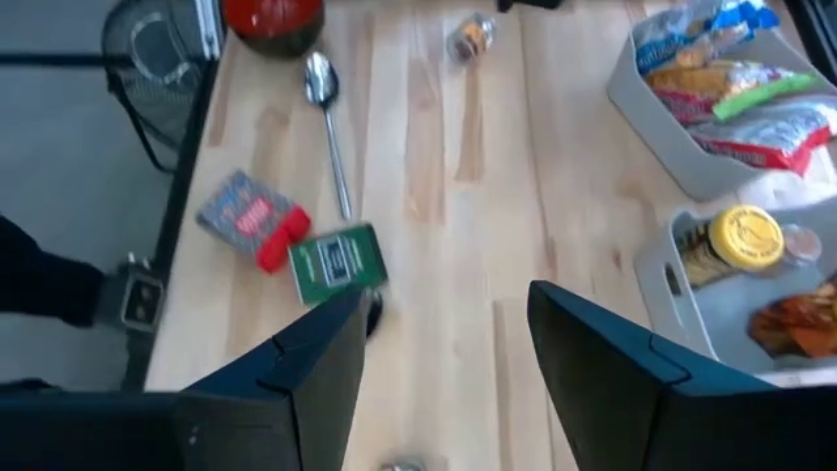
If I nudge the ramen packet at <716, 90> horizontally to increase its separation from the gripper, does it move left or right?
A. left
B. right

B. right

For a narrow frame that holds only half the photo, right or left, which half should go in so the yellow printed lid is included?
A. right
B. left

A. right

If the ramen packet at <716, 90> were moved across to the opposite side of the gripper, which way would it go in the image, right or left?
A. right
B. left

B. left

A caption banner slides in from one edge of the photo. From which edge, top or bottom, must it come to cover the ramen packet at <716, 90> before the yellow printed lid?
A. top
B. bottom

A. top

